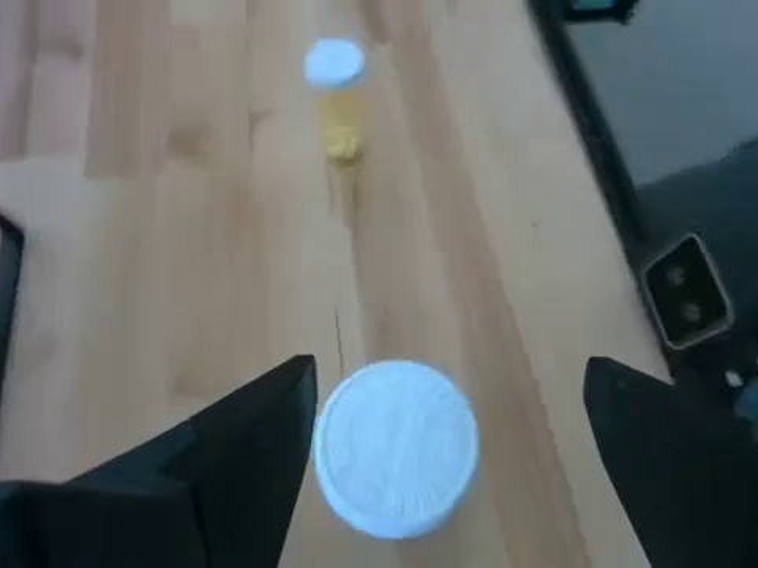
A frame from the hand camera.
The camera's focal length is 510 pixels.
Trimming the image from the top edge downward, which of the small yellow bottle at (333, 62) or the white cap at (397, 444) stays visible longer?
the white cap
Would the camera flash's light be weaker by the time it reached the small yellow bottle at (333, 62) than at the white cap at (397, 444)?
yes
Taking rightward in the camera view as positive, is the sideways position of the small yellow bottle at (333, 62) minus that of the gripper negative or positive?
negative
